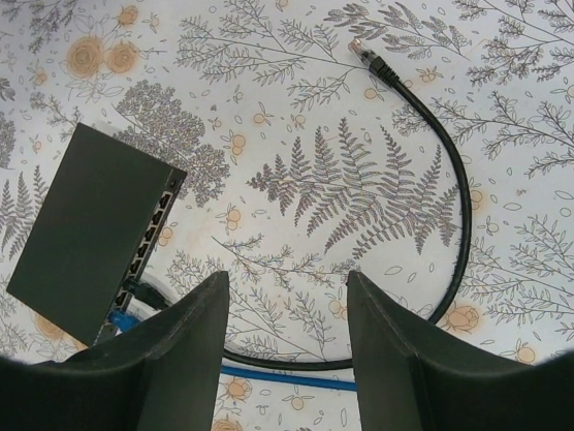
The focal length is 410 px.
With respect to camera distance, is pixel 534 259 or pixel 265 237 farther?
pixel 265 237

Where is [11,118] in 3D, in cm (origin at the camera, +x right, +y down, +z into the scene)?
(-26.6, -9.4, 39.4)

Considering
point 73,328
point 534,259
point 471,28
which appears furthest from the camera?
point 73,328

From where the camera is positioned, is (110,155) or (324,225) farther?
(110,155)

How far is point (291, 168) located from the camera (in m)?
0.314

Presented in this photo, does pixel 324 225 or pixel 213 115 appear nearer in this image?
pixel 324 225

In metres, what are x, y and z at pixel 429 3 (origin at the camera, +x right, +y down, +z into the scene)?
(0.105, -0.156, 0.299)

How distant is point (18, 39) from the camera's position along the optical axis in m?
0.402

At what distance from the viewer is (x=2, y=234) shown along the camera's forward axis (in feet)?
1.257

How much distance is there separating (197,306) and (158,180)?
22.9 cm

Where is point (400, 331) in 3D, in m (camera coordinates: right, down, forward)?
(0.025, 0.026, 0.089)

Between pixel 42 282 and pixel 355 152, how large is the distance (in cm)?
27.5

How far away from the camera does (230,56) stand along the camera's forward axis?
1.110ft

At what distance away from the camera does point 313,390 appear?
0.292 meters

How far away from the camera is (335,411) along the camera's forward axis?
28.7 cm

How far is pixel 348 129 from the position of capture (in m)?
0.306

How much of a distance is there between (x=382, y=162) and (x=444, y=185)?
46 millimetres

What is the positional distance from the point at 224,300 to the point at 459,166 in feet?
0.685

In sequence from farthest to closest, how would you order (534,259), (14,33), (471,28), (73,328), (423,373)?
1. (14,33)
2. (73,328)
3. (471,28)
4. (534,259)
5. (423,373)

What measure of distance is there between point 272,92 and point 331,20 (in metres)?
0.072

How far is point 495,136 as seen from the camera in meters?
0.278

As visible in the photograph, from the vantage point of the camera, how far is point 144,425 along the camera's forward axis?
0.207 feet

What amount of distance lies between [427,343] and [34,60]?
1.476 feet
